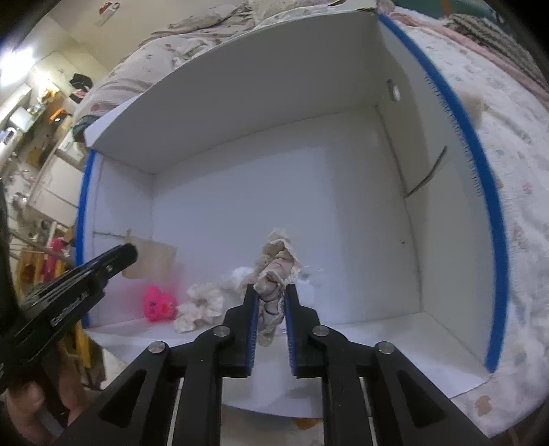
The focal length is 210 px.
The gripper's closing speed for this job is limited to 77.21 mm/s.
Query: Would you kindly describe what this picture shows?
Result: A black two-fingered gripper reaches into a white container with a blue rim, with a bunched beige-brown fabric item at its fingertips and cream and pink fabric items lying nearby.
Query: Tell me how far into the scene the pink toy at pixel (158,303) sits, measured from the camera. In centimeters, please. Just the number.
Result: 21.4
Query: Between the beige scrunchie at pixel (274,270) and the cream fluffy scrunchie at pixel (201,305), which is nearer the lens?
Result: beige scrunchie
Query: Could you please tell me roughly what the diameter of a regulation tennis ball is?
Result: About 6.7 cm
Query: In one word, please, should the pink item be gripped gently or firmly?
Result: Gently
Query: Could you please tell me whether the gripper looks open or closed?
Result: Mostly closed
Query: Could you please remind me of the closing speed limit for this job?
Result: 77.21 mm/s
